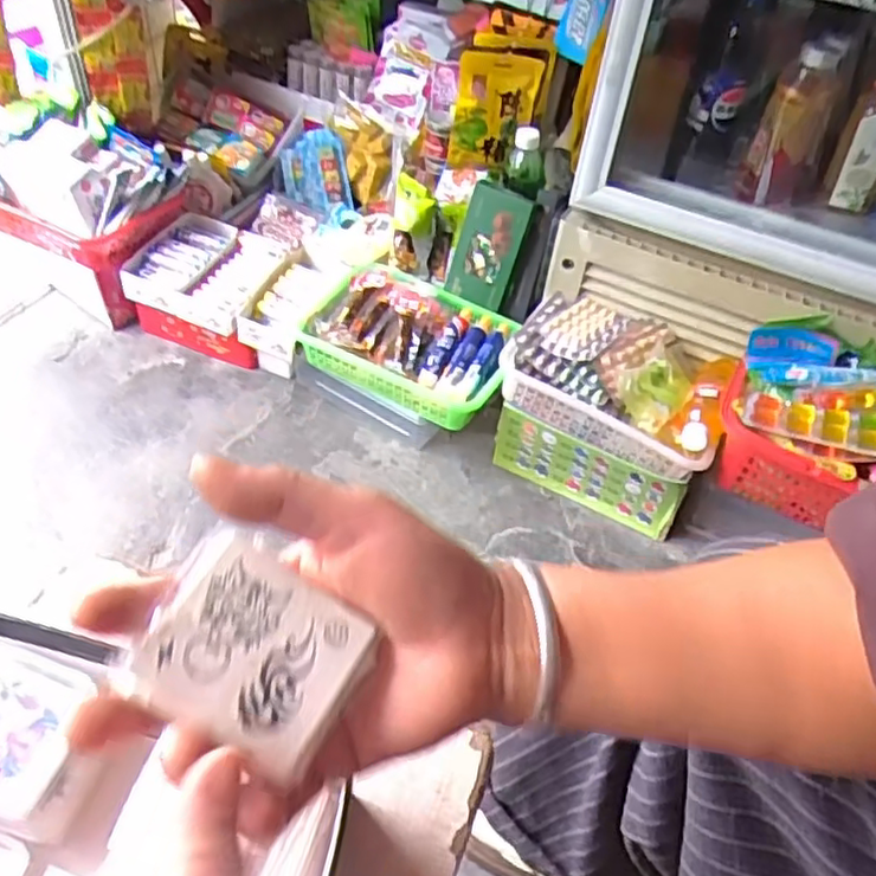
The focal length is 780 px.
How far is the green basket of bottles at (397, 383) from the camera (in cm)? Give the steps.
Edge pixels: (317, 302), (499, 389)
Real span ≈ 26.6 cm
Span in the image = √((499 - 317)² + (389 - 302)²) = 202 px
Distance from the camera = focal length · real span / span in the image = 780 · 26.6 / 202 = 102.7 cm
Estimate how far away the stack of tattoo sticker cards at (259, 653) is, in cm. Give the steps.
Edge pixels: (283, 535), (170, 721)
Real span ≈ 6.9 cm
Span in the image = √((283 - 170)² + (721 - 535)²) = 218 px
Distance from the camera = focal length · real span / span in the image = 780 · 6.9 / 218 = 24.7 cm
